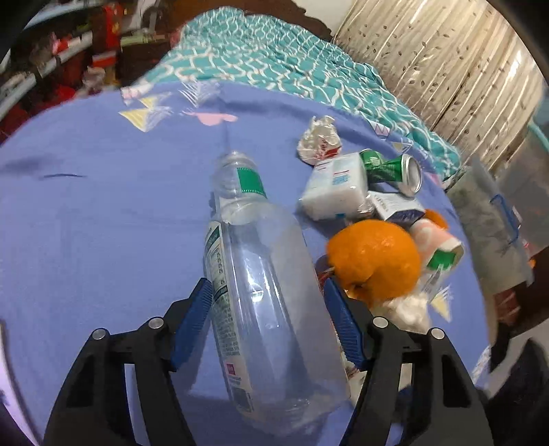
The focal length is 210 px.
Distance from camera: which is greater, the spot at 178,223 or the spot at 161,309? Reply in plain English.
The more distant is the spot at 178,223.
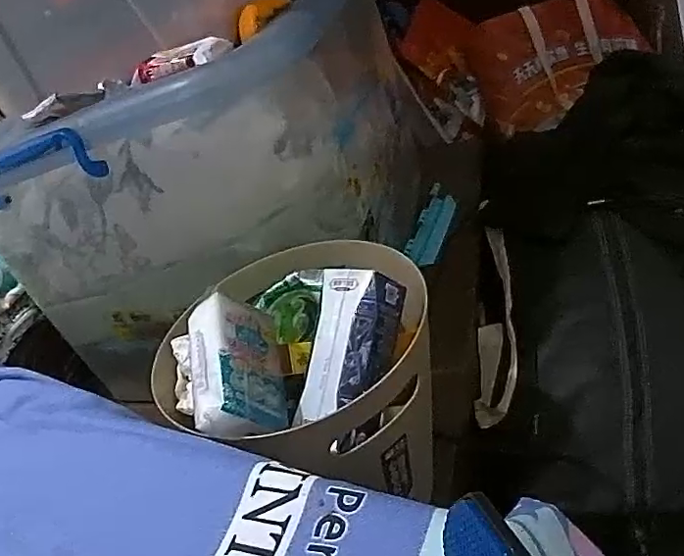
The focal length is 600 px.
Distance from camera: which is greater, the spot at 342,416 or the spot at 423,524? Reply in plain English.
The more distant is the spot at 342,416.
